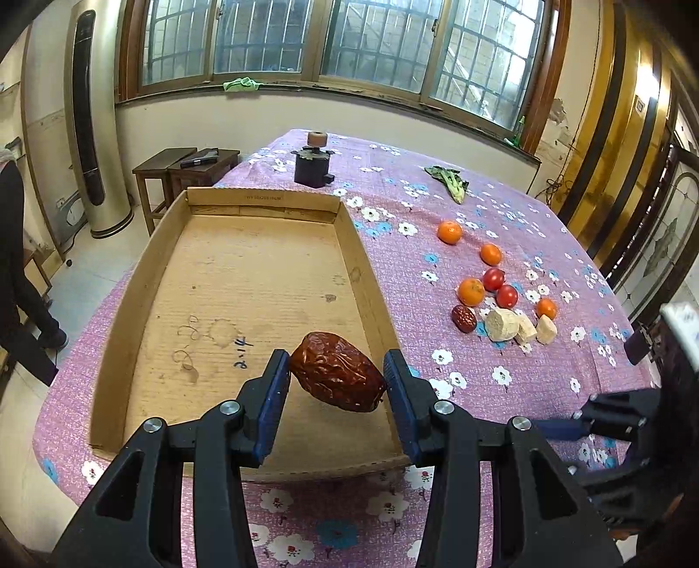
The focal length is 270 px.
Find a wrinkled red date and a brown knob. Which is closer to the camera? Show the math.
Wrinkled red date: pixel (336, 381), depth ≈ 10.4 cm
Brown knob: pixel (316, 139), depth ≈ 39.3 cm
Comparison: 10.4 < 39.3
Closer to the camera: wrinkled red date
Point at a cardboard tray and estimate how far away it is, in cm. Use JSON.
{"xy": [144, 279], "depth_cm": 19.3}
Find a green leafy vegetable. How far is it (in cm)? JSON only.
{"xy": [450, 184], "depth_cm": 53.0}
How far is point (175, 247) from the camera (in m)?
0.26
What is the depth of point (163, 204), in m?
1.43
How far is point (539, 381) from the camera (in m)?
0.22
